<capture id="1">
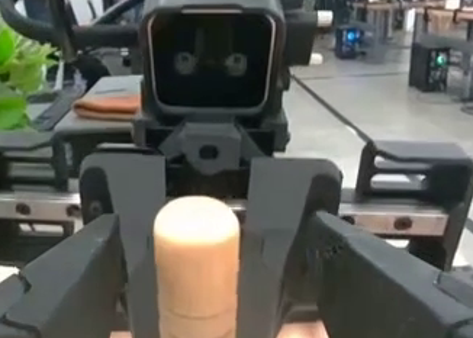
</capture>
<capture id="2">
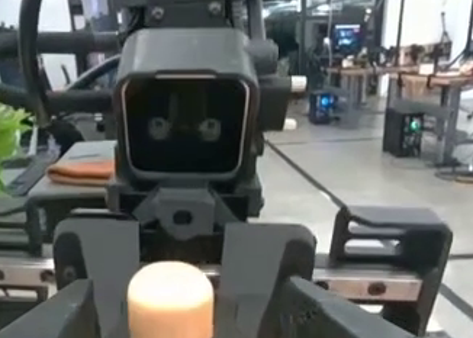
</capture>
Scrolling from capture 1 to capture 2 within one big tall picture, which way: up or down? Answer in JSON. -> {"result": "up"}
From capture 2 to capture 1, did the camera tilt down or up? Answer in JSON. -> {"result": "down"}
